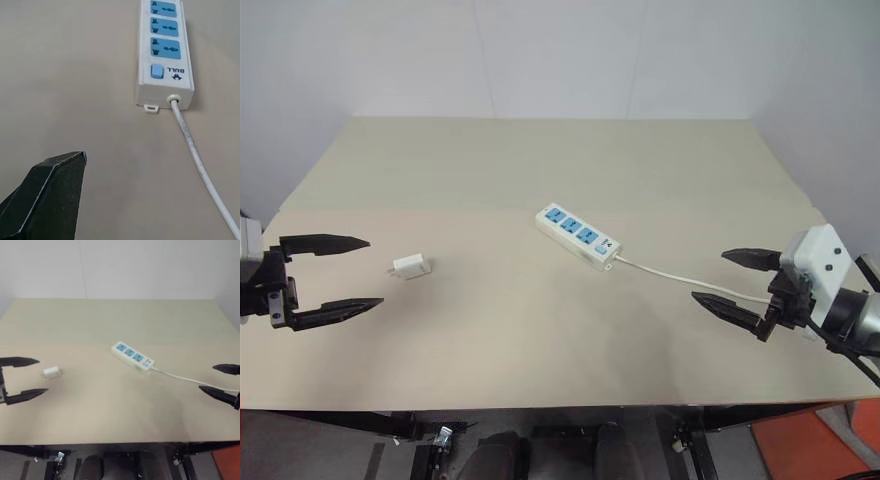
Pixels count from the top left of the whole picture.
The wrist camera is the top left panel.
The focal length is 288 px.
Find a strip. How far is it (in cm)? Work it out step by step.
Pixel: (161, 54)
Endpoints: (137, 50), (189, 53)
Size in pixels = sqrt((189 - 137)^2 + (53 - 50)^2) = 52 px
Actual size ≈ 6.0 cm
Depth = focal length * actual size / size in pixels = 288 * 6.0 / 52 = 33.2 cm
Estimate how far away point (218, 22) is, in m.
0.461
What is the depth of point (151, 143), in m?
0.292
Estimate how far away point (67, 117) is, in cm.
29.1
